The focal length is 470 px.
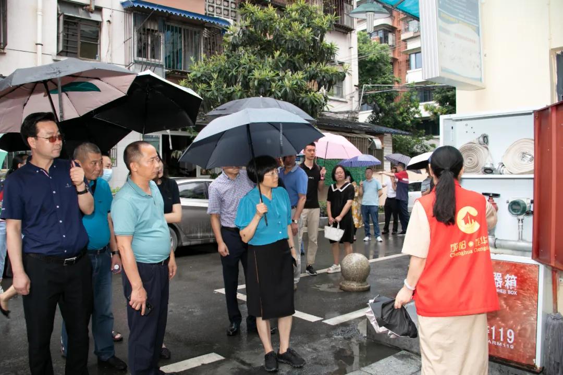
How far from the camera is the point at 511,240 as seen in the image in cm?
402

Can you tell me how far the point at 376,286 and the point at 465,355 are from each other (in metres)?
4.13

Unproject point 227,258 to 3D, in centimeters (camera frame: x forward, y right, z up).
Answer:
(487, -56, -74)

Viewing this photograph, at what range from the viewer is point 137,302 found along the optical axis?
3.23 metres

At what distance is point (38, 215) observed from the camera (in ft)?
10.5

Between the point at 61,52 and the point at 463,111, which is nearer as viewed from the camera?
the point at 463,111

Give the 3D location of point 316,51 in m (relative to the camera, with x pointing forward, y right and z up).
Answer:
(12.41, 0.94, 3.63)

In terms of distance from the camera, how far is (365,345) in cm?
455

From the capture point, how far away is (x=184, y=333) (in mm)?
4953

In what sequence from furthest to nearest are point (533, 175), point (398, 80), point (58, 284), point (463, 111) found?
point (398, 80)
point (463, 111)
point (533, 175)
point (58, 284)

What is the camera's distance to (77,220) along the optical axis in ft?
11.0

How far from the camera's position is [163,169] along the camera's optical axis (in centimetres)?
448

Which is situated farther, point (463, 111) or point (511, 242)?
point (463, 111)

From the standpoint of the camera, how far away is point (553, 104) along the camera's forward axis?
3201 millimetres

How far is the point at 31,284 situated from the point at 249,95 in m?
9.25

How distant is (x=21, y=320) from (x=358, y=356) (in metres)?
3.79

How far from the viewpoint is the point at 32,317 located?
318cm

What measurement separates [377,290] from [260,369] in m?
3.04

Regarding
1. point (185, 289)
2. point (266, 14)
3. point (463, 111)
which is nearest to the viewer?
point (463, 111)

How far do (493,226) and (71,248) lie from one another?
3151 mm

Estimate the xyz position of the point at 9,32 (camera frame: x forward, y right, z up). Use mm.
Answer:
(12508, -7304, 4181)

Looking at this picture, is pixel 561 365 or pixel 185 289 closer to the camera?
pixel 561 365

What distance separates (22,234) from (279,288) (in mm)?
1992
